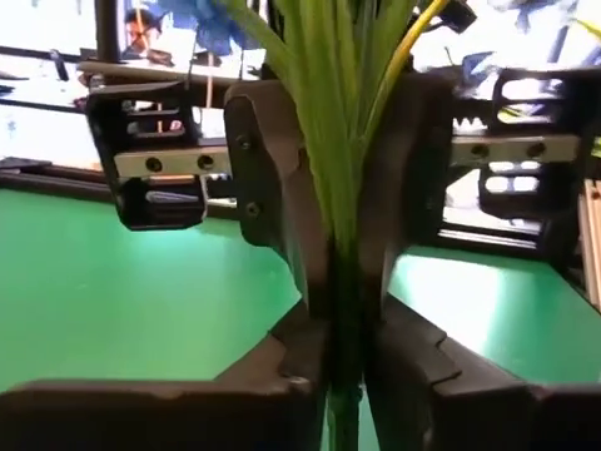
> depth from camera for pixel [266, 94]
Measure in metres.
About 0.137 metres.
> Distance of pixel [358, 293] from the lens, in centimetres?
Approximately 9.0 centimetres.
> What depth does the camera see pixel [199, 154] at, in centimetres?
15.9 centimetres or so.
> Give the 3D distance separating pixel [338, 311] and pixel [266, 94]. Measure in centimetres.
Straight line: 8.1 centimetres.
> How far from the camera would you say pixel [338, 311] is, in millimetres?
Approximately 91 millimetres.
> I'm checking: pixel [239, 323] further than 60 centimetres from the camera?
no
